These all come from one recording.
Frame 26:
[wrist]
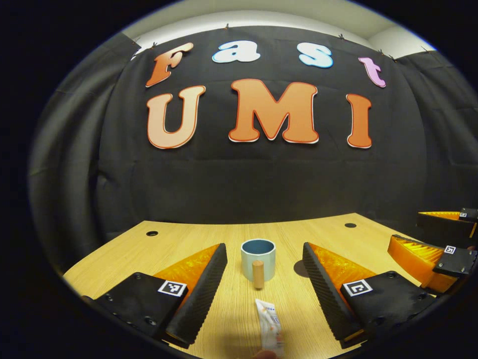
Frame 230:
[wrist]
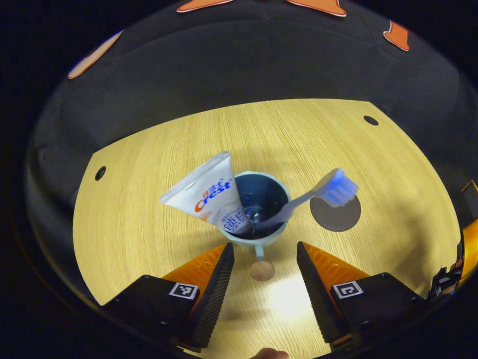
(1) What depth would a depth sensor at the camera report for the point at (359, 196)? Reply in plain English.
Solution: Depth: 21.8cm.
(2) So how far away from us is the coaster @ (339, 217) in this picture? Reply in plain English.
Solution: The coaster @ (339, 217) sits about 20.9cm away.
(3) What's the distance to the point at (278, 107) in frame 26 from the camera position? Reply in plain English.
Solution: Approximately 68.3cm.
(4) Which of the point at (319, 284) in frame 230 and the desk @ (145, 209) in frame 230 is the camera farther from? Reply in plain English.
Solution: I think the desk @ (145, 209) in frame 230.
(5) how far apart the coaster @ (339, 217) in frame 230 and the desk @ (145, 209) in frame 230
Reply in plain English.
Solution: Close to 34.8cm.
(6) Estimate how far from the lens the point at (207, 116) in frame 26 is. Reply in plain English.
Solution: Roughly 72.7cm.
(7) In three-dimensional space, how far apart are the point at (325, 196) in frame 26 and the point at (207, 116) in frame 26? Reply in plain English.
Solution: ~75.2cm
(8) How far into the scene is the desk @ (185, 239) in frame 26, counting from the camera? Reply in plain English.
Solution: It's 57.6cm away.
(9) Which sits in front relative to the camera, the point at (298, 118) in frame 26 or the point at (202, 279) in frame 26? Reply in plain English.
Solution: The point at (202, 279) in frame 26, by the look of it.
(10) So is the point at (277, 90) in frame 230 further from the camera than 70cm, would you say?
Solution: no
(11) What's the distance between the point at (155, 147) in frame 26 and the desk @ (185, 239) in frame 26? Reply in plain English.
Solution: It comes to 55.5cm.
